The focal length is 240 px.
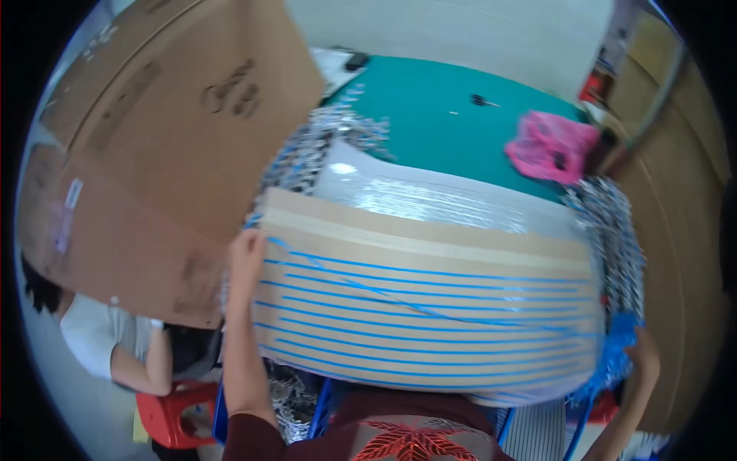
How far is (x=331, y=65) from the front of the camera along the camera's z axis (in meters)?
0.830

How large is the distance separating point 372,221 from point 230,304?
1.109 ft

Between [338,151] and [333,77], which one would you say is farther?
[333,77]

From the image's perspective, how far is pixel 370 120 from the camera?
657 mm

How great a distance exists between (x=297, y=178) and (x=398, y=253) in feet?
0.933

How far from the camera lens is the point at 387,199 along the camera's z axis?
546 millimetres

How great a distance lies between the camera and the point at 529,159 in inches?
21.65

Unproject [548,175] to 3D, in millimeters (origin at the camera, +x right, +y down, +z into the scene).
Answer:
(513, -177, 542)

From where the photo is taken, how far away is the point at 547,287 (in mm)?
400

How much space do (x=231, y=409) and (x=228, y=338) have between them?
5.11 inches

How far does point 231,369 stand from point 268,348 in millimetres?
132

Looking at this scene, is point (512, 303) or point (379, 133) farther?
point (379, 133)

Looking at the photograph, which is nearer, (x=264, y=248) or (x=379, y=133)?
(x=264, y=248)

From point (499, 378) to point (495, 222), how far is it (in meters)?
0.353

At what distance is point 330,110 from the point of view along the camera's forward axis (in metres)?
0.567

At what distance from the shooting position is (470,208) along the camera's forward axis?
54.0 centimetres

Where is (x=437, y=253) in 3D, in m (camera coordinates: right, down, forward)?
(0.137, 0.040, 0.502)

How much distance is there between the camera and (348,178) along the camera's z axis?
0.553 meters

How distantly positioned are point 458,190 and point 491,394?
48.6cm

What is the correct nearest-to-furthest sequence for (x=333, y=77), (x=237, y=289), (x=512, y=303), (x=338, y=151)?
(x=237, y=289) < (x=512, y=303) < (x=338, y=151) < (x=333, y=77)

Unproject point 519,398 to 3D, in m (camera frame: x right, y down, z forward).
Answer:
(0.323, 0.362, 0.357)

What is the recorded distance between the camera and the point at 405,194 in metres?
0.552

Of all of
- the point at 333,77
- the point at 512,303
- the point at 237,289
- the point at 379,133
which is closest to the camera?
the point at 237,289
